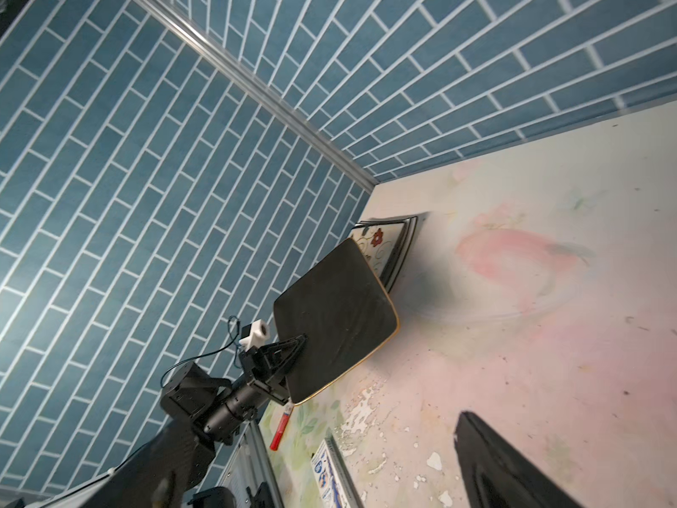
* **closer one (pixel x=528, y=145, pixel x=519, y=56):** pixel x=519, y=56
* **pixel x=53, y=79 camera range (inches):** 22.3
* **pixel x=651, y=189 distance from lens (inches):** 12.7
